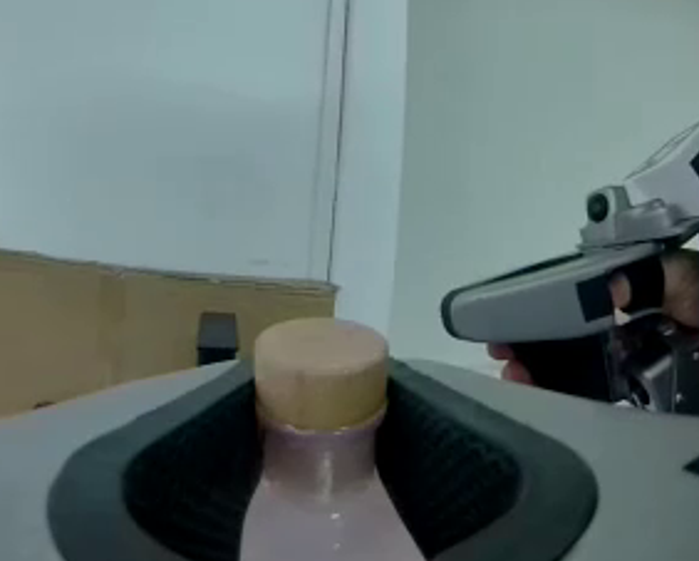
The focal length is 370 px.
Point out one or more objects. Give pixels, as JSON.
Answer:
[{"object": "bottle", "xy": [328, 554]}]

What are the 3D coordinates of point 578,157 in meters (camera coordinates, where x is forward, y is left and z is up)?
(0.891, -0.622, 0.296)

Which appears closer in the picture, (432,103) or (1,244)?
(1,244)

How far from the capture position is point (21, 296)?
0.44 m

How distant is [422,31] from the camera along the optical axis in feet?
2.34

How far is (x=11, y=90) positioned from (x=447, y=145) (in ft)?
2.75

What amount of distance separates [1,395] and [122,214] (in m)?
0.36

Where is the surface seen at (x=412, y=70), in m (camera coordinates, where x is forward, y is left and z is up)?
(0.726, -0.148, 0.449)

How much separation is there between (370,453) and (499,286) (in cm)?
10.5

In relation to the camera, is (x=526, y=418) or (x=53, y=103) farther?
(x=53, y=103)

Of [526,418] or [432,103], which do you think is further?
[432,103]

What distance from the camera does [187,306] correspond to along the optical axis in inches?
19.55

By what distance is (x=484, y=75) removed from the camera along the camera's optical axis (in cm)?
77.3

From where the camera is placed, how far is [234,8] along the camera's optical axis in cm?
45.2

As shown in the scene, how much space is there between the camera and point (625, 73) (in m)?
0.90

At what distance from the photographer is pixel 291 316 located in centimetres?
53.0

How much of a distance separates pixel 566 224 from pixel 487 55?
479 mm

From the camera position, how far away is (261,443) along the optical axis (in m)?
0.11
